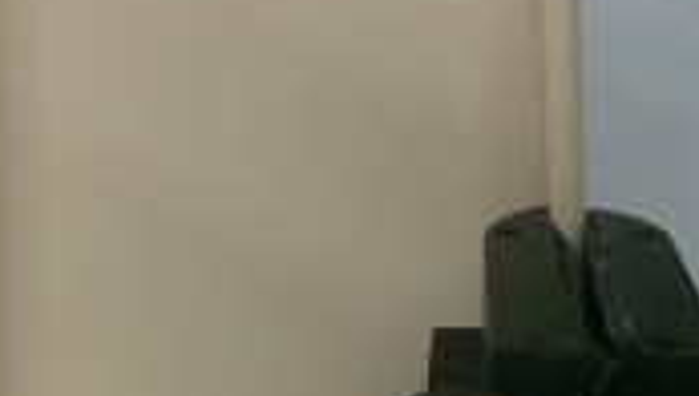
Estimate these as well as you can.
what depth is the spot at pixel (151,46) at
10.1 cm
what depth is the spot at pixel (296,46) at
9.8 cm
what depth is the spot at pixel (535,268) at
8.0 cm
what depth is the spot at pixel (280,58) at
9.8 cm
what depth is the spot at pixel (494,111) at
9.4 cm
